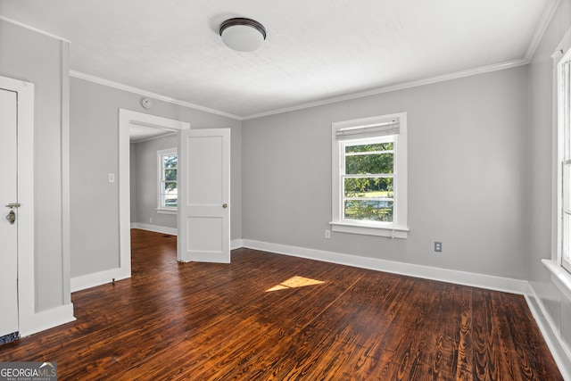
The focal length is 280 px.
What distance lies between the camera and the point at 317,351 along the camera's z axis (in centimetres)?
199

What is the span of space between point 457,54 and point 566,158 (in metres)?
1.48

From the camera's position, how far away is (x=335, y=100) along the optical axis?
4234mm

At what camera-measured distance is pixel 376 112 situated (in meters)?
3.88

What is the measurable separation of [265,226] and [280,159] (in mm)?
1254

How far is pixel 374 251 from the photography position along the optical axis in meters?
3.92

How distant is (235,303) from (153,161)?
5.94 meters

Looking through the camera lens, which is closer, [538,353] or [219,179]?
[538,353]

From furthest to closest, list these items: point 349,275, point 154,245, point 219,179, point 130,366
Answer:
point 154,245
point 219,179
point 349,275
point 130,366

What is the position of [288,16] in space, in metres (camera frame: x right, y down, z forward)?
(0.02, -1.36, 2.17)

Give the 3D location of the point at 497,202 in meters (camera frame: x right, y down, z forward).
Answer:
(2.36, 0.14, 3.10)

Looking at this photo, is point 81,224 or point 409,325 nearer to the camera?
point 409,325

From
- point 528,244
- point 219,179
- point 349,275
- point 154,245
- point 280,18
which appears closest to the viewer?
point 280,18

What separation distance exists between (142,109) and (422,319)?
416cm

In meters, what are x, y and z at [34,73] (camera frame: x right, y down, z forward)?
(-2.07, -0.96, 2.30)

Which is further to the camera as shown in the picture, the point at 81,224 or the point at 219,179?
the point at 219,179

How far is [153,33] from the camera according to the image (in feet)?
7.92

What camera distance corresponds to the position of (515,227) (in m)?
3.01

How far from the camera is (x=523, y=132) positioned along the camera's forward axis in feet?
9.68

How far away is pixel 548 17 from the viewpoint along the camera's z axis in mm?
2148

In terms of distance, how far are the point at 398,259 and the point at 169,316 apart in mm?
2844

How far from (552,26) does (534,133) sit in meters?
0.97

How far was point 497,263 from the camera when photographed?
10.2 ft
